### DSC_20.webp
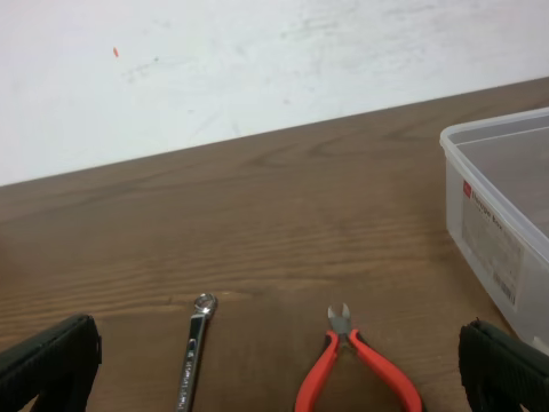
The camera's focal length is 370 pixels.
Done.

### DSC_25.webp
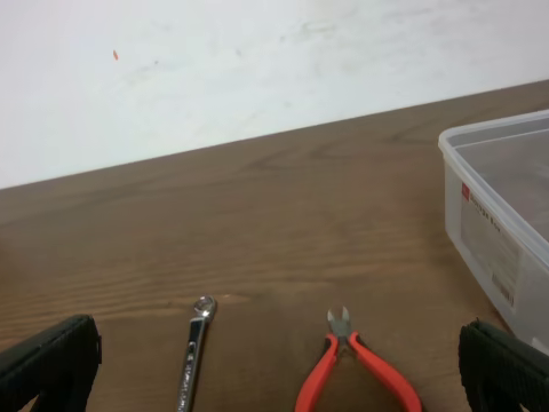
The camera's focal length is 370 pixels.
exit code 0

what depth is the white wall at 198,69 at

55.1 cm.

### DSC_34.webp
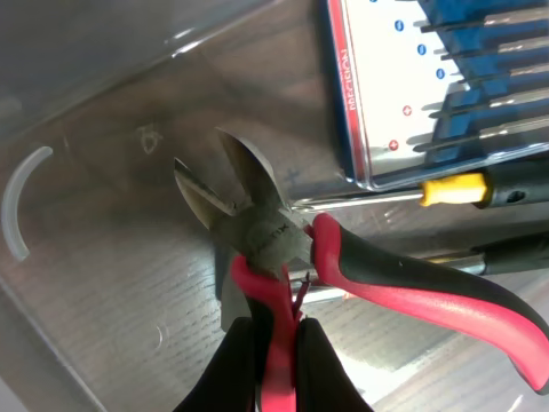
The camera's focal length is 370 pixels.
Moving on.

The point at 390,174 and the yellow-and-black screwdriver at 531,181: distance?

5.4 cm.

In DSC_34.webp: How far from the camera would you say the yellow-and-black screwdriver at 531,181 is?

13.8 cm.

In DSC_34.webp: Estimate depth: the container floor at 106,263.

13.1 cm.

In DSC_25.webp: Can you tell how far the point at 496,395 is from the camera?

8.1 cm.

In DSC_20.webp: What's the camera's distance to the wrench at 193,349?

29.5 cm.

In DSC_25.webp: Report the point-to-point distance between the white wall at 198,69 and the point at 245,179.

18.7 cm.

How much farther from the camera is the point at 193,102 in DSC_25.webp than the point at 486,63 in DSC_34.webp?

44.3 cm.

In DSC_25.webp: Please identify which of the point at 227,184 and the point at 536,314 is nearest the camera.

The point at 536,314.

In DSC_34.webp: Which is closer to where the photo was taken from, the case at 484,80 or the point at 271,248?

The point at 271,248.

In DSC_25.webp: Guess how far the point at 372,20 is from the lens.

52.4 cm.

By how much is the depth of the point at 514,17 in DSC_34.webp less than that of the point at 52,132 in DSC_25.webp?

46.0 cm.

